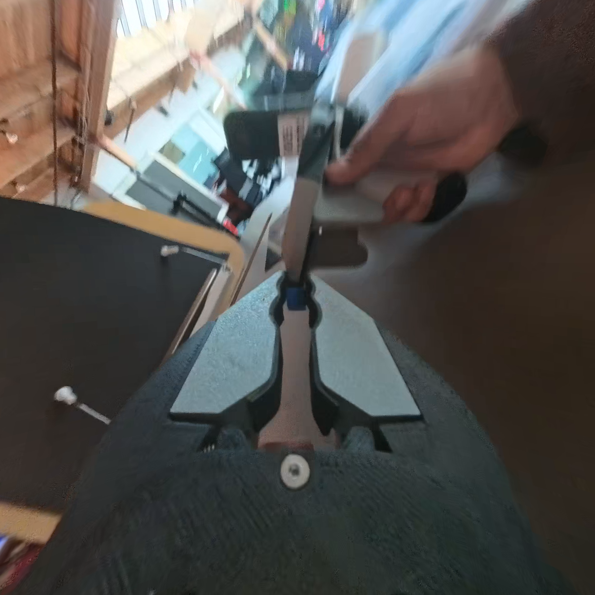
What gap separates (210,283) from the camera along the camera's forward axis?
320 millimetres

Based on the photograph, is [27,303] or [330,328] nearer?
[330,328]

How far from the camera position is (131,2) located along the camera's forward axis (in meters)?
4.651

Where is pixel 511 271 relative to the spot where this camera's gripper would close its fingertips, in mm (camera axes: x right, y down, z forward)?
(135, -2, 5)

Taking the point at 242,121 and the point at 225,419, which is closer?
the point at 225,419

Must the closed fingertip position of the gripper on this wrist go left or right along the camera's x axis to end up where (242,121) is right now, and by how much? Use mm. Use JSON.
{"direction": "left", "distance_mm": 47}

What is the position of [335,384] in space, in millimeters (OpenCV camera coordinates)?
(11, 25, 72)

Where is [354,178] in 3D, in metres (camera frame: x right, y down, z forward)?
(0.039, -0.082, 0.172)

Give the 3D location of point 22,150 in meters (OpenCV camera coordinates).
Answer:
(-4.481, -2.404, 4.072)

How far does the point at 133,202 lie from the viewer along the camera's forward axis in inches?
29.97

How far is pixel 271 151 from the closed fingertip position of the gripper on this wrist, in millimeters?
150

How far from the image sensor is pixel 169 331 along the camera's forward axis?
0.277 m

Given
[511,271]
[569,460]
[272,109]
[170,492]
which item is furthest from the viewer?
[272,109]

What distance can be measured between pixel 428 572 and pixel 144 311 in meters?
0.314

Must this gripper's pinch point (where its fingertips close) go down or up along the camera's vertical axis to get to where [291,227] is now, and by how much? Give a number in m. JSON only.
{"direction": "up", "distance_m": 0.027}

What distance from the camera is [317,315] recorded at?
0.101 meters

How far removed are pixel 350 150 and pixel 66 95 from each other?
6.542 meters

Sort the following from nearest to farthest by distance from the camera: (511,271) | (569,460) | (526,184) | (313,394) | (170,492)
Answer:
(170,492) → (313,394) → (569,460) → (511,271) → (526,184)

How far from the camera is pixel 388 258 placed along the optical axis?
0.808 ft

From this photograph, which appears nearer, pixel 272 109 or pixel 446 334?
pixel 446 334

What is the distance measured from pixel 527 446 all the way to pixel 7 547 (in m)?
2.763

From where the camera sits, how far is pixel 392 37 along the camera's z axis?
339mm

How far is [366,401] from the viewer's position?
0.067 meters

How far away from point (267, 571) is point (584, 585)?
0.424 feet

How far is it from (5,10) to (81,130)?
6.920 feet

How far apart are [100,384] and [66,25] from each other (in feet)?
19.372

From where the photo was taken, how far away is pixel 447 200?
0.196 metres
